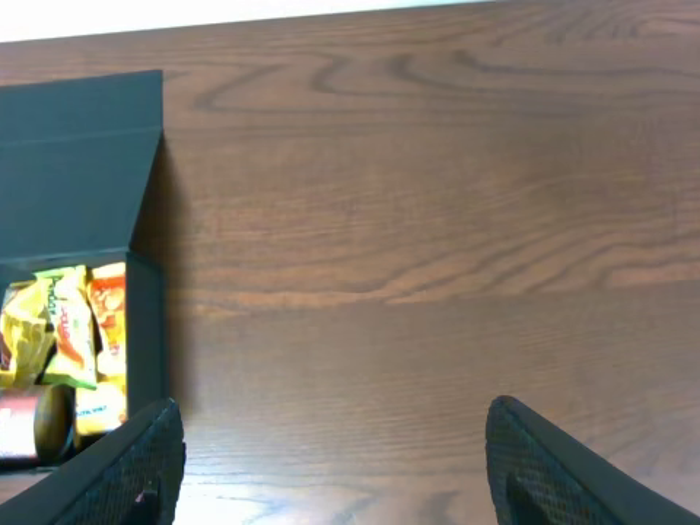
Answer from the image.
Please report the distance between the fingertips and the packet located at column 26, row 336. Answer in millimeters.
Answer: 441 millimeters
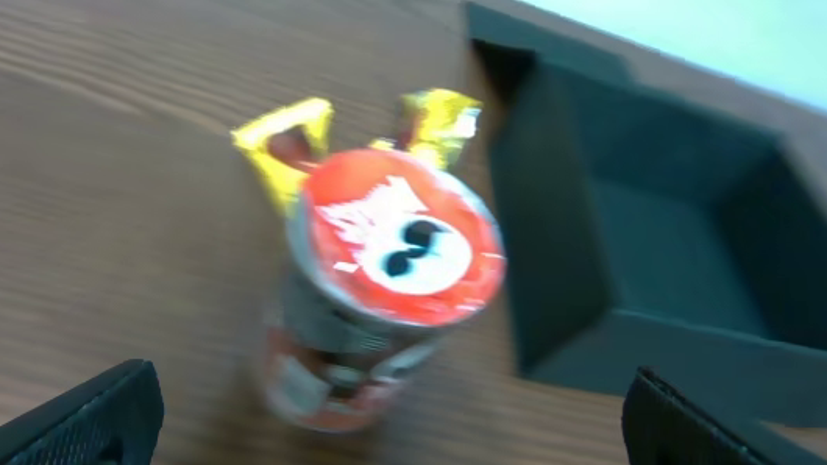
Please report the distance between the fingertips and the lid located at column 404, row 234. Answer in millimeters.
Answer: 73 millimeters
